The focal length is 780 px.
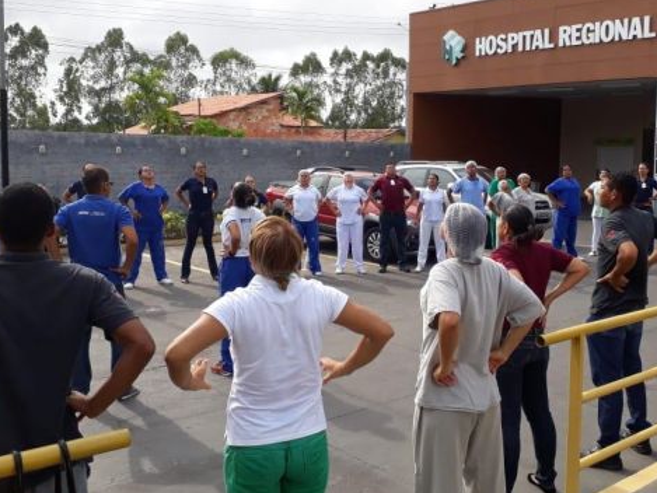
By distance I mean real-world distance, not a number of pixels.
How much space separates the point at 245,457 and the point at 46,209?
1.09m

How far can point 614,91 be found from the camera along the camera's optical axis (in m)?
26.2

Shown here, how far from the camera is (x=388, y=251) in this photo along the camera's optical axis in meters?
12.8

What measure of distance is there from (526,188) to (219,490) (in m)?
9.67

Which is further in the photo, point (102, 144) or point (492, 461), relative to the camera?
point (102, 144)

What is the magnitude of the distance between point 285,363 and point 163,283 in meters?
9.17

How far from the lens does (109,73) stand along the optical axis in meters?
64.9

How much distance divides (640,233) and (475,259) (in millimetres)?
1981

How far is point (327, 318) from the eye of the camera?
2895 mm

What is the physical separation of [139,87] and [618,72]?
89.9ft

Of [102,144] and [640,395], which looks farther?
[102,144]

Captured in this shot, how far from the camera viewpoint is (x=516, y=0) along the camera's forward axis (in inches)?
896

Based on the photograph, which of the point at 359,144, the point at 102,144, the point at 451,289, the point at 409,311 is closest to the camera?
the point at 451,289

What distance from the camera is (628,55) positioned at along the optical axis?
67.0 feet

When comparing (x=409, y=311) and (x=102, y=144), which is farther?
(x=102, y=144)

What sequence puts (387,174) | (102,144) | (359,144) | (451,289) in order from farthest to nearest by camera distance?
(359,144)
(102,144)
(387,174)
(451,289)

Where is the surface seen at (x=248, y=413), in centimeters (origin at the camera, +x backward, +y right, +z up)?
(-283, -29, -60)

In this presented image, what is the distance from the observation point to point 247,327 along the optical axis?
2773mm

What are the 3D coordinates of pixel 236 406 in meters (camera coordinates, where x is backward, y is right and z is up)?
(-2.87, -0.34, -0.58)

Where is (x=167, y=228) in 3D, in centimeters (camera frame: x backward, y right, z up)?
(-1649, -337, 37)

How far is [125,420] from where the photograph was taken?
230 inches

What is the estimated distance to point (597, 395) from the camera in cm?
378

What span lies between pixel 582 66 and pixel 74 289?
21174 millimetres
